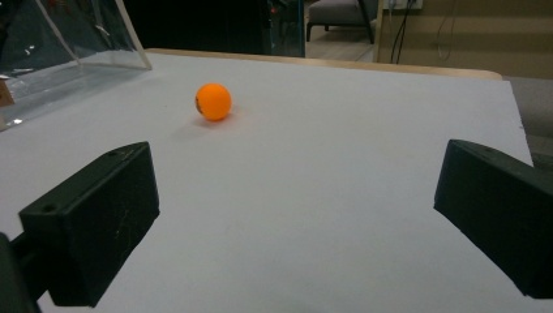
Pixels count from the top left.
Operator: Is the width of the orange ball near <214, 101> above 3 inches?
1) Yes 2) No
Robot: 2
